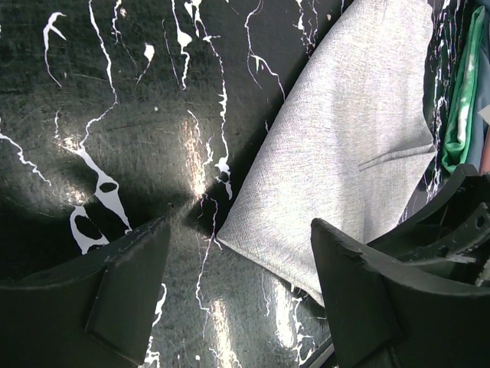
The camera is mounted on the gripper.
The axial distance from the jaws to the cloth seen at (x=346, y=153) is 9.9 cm.
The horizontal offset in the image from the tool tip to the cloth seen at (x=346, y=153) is 8.4 cm right.
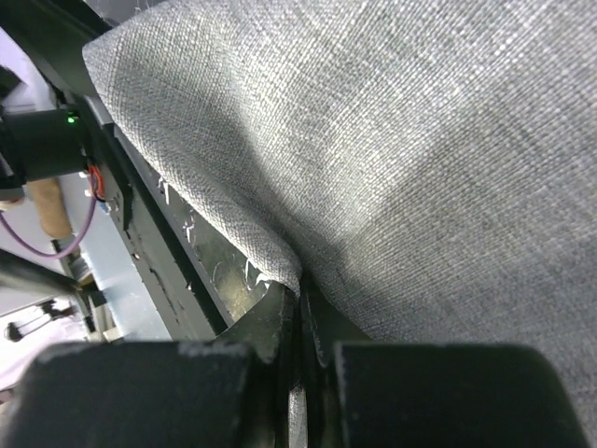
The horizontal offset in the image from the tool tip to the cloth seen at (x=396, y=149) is 2.6 cm right.
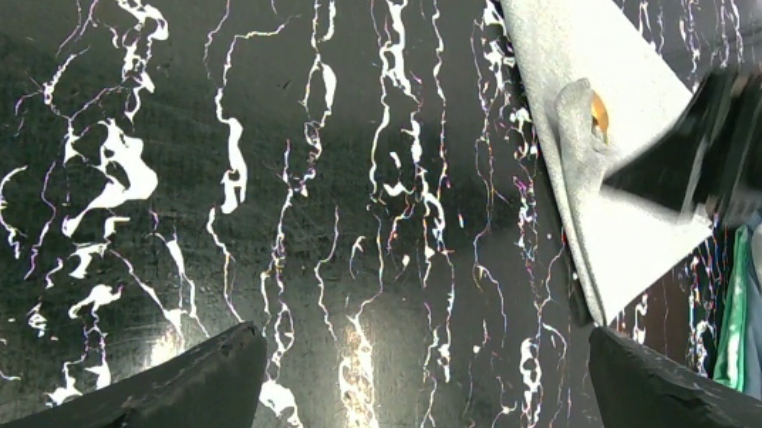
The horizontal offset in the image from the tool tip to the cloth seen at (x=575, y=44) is 12.8 cm right.
